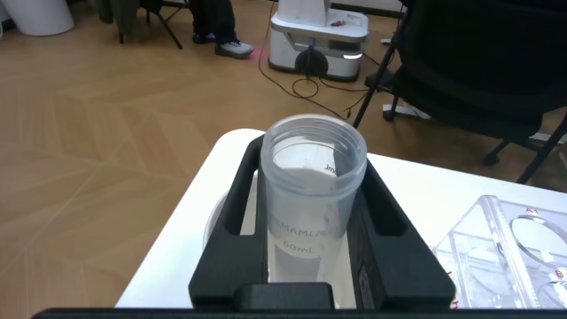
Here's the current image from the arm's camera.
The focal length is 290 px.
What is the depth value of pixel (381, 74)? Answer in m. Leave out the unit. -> 1.016
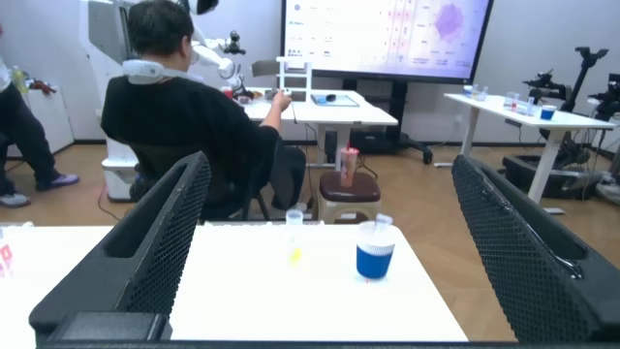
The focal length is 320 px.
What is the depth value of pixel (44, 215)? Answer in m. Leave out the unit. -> 2.042
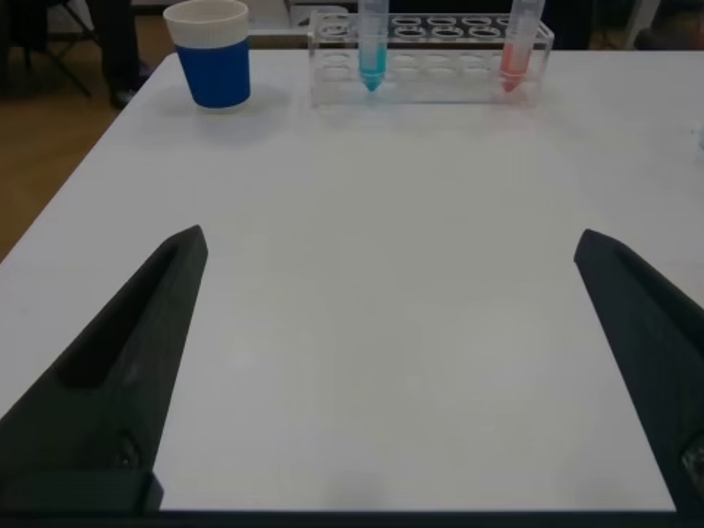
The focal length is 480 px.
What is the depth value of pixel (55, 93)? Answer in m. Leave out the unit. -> 2.191
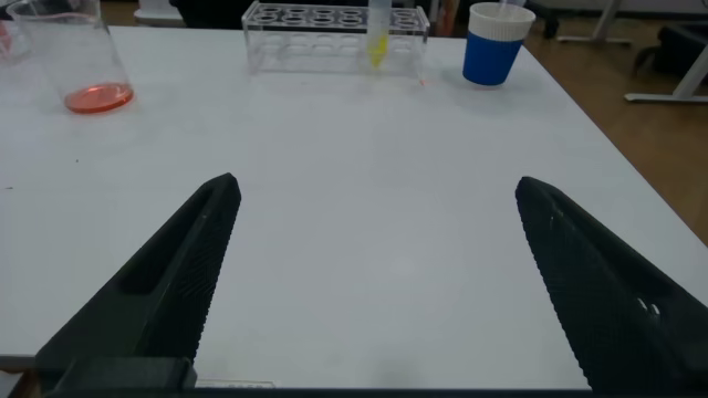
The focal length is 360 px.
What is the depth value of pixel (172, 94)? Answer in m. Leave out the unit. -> 0.453
